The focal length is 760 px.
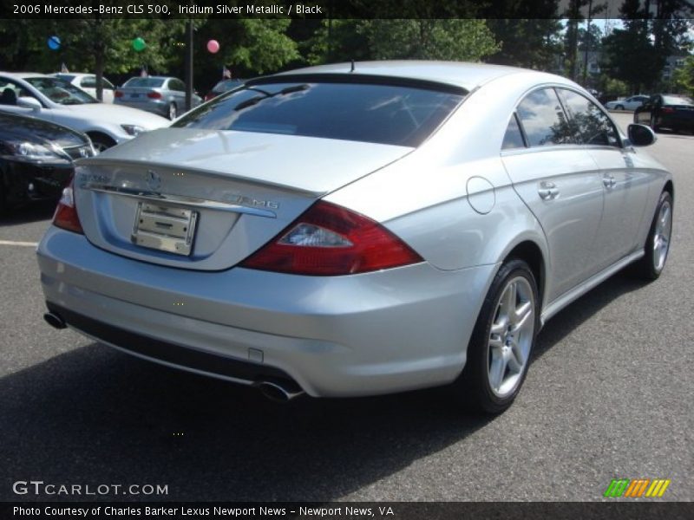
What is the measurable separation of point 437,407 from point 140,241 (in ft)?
4.93

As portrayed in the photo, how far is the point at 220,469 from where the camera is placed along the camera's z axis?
2869 mm

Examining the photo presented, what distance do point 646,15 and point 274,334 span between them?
8313 centimetres

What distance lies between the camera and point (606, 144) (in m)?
4.73

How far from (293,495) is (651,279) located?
158 inches

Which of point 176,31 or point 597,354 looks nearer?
point 597,354

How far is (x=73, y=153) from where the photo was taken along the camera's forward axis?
323 inches

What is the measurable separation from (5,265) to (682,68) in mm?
66745

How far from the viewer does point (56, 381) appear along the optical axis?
11.9 feet

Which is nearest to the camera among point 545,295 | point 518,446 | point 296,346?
point 296,346

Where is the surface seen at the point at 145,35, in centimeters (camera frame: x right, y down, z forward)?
(-559, -624, 2116)

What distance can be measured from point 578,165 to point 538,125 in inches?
14.0

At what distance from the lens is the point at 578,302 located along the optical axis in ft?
17.2

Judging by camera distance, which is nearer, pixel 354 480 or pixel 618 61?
pixel 354 480

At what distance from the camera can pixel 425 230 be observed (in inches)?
111

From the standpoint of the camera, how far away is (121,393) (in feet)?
11.6

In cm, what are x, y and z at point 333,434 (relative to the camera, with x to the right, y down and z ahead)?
(-6, 73, 320)

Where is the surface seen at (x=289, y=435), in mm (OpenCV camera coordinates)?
(-240, 730, 3172)

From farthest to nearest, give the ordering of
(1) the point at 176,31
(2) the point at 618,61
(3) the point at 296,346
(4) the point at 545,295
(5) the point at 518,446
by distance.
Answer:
(2) the point at 618,61
(1) the point at 176,31
(4) the point at 545,295
(5) the point at 518,446
(3) the point at 296,346

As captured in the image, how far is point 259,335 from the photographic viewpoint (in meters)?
2.64

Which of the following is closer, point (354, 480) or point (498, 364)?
point (354, 480)

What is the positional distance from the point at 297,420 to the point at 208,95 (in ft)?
69.7

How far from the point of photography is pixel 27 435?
3.06 meters
